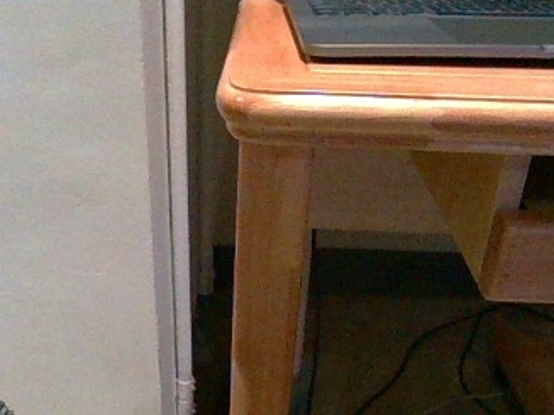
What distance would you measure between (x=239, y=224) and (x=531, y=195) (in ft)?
0.505

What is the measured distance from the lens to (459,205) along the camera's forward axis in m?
0.412

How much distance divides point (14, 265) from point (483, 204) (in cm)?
51.5

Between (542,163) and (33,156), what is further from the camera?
(33,156)

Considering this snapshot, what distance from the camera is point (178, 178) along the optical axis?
765mm

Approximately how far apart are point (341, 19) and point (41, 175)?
0.356 m

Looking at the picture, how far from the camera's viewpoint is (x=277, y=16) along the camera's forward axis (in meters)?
0.519

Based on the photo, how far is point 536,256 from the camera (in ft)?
1.170

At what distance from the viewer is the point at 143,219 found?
69.2 cm

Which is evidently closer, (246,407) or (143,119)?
(246,407)

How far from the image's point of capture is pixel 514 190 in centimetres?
36.1

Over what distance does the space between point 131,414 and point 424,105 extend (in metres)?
0.616

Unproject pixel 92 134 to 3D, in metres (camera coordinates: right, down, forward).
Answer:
(-0.178, -0.069, 0.651)

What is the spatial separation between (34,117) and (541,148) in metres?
0.473

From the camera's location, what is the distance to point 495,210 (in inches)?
14.42

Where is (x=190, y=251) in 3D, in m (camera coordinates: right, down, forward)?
(-0.114, 0.059, 0.886)

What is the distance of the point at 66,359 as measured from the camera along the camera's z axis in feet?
2.502

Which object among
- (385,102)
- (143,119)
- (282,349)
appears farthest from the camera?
(143,119)

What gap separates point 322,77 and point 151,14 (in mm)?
331

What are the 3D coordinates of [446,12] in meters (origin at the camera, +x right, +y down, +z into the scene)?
(0.115, -0.132, 0.493)

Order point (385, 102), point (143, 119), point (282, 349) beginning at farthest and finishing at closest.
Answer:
point (143, 119)
point (282, 349)
point (385, 102)

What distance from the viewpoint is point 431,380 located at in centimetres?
130.4

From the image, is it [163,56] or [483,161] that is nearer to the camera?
[483,161]
